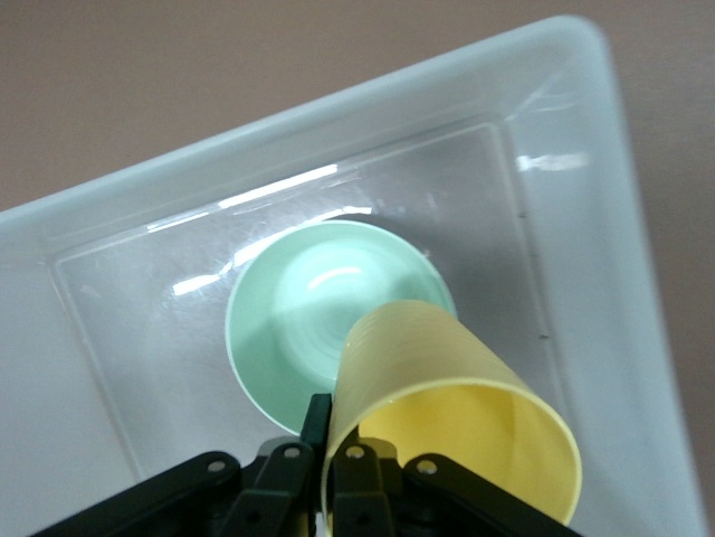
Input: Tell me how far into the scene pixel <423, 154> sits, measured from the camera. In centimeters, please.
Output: 24.8 centimetres
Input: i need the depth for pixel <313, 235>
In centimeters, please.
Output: 24.5 centimetres
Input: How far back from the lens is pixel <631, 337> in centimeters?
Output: 16.9 centimetres
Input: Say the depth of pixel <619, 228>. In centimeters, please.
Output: 15.9 centimetres
